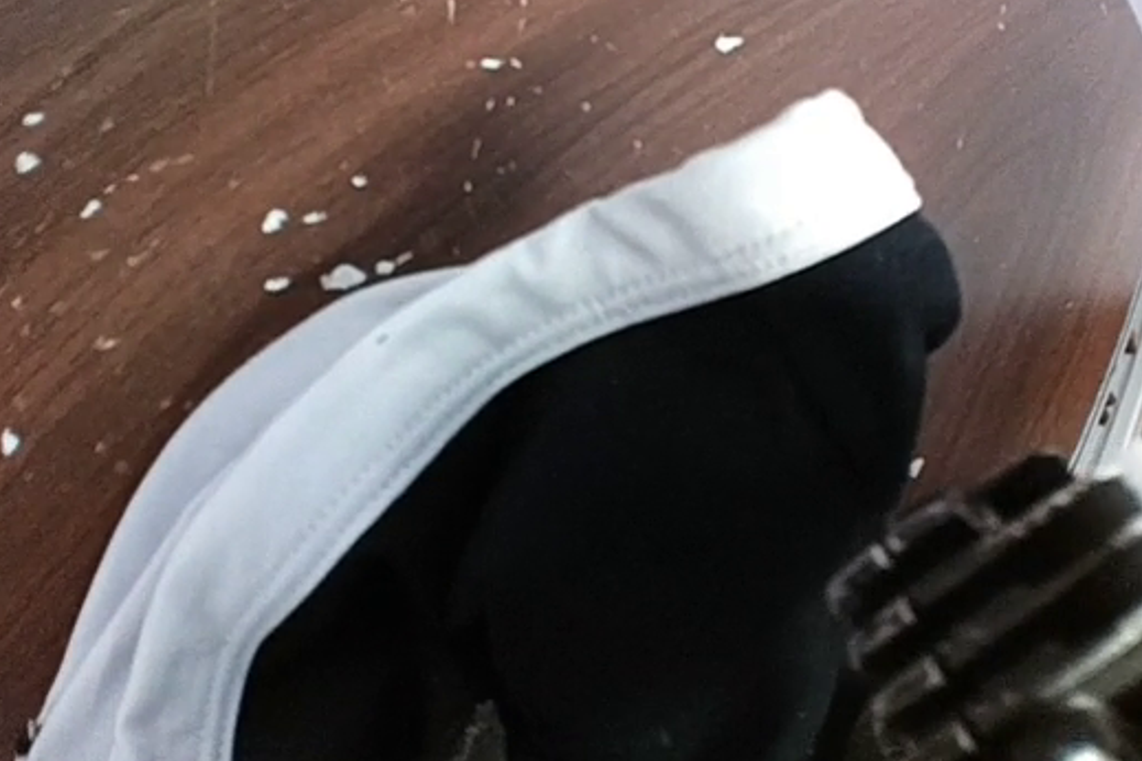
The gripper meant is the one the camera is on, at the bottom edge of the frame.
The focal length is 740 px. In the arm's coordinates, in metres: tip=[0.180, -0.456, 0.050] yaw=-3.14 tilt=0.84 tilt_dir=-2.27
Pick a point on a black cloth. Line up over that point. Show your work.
Black cloth: at (606, 564)
Where the gripper would land: (601, 706)
Error right in the picture ≈ 0.000 m
Error up in the picture ≈ 0.024 m
Picture right, in the arm's axes = (cos(yaw), sin(yaw)) = (cos(-3.14), sin(-3.14)) = (-1.000, -0.002)
Picture up, in the arm's axes = (-sin(yaw), cos(yaw)) = (0.002, -1.000)
Move = error right × picture right + error up × picture up = 0.000 × (-1.000, -0.002) + 0.024 × (0.002, -1.000) = (0.000, -0.024) m
New position = tip + move = (0.180, -0.456) + (0.000, -0.024) = (0.180, -0.480) m
Distance to move = √(0.000² + (-0.024)²) = 0.024 m
Lined up before moving (within 0.02 m)? 0.024 ≥ 0.02, so no
